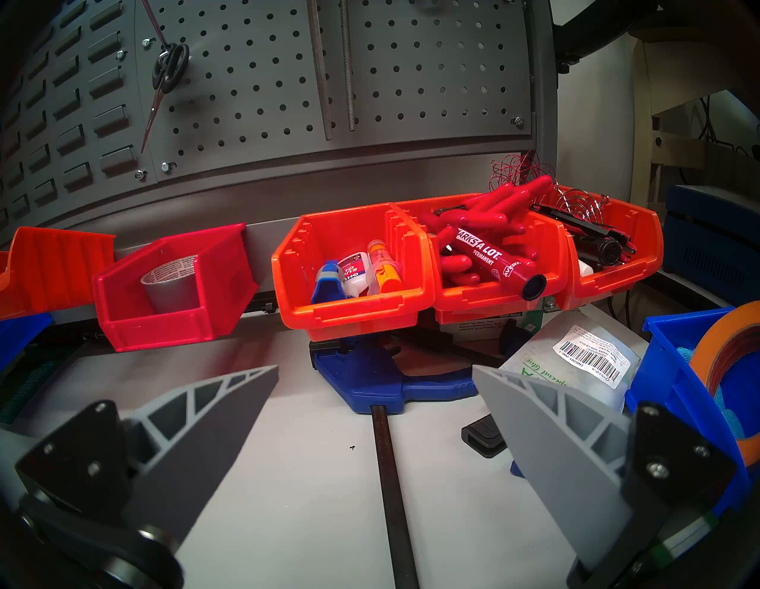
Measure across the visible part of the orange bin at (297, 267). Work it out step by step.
Physical span ≈ 10.2 cm
Edges: (274, 283), (431, 260)
Span in pixels = √((431 - 274)² + (283 - 260)²) = 159 px
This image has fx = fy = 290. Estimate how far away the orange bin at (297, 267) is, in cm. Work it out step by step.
Depth = focal length · physical span / span in pixels = 290 · 10.2 / 159 = 18.6 cm
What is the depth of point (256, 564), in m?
0.146
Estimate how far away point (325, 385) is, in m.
0.296
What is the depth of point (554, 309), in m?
0.327
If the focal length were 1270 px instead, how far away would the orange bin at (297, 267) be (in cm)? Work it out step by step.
Depth = focal length · physical span / span in pixels = 1270 · 10.2 / 159 = 81.5 cm
